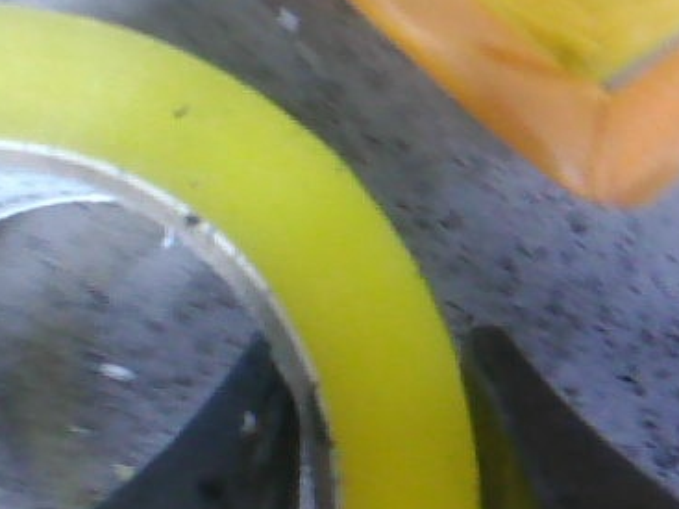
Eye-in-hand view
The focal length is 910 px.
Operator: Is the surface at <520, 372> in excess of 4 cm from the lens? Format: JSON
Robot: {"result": true}
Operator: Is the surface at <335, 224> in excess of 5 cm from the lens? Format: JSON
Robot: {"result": true}
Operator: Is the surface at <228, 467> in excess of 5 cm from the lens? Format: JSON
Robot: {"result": true}
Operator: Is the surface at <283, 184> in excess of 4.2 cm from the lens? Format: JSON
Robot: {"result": true}
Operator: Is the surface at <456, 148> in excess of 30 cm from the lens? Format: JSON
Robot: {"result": false}
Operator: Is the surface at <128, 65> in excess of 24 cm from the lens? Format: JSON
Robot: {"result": false}
